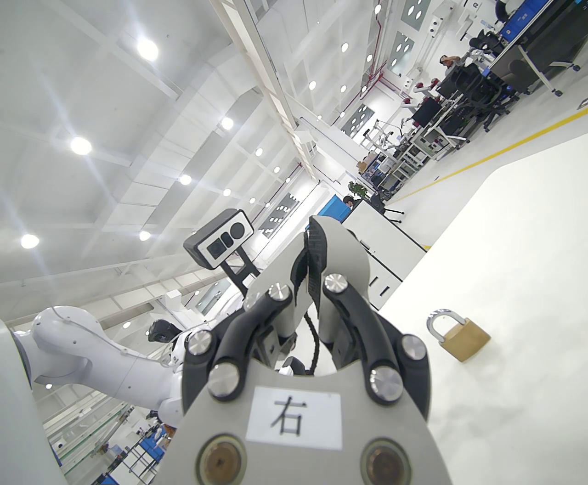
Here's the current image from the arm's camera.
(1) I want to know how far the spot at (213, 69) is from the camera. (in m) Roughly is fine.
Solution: The spot at (213, 69) sits about 3.46 m away.
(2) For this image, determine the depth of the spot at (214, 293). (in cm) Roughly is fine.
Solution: 632 cm, roughly.
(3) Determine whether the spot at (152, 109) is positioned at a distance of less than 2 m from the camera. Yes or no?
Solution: No
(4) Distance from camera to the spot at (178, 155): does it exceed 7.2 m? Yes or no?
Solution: No
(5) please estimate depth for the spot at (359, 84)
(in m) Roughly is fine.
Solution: I'd estimate 6.59 m.
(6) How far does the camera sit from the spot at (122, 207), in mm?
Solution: About 3717 mm.
